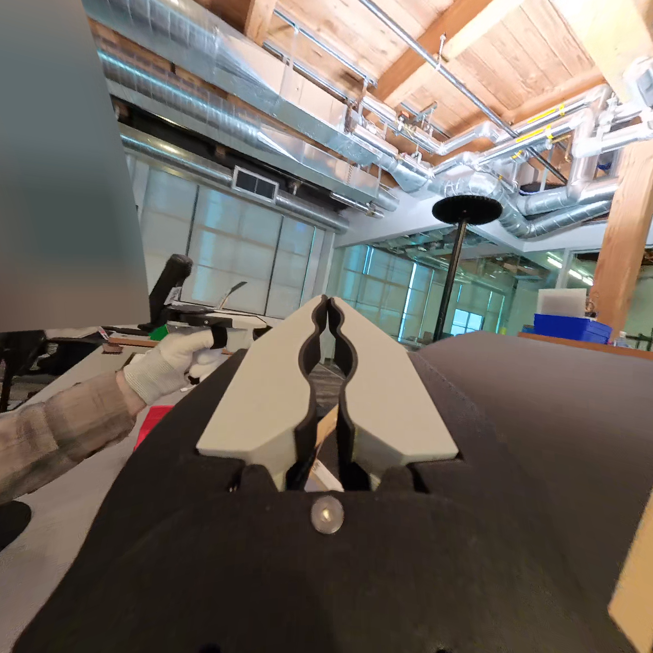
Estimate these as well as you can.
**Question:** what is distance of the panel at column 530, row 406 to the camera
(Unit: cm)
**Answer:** Approximately 31cm.

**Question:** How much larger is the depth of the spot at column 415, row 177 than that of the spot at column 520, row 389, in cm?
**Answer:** Estimated 283cm.

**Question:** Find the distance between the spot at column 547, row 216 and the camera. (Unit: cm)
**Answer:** It's about 303cm away.

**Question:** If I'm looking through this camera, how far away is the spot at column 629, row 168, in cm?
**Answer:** The depth is 192cm.

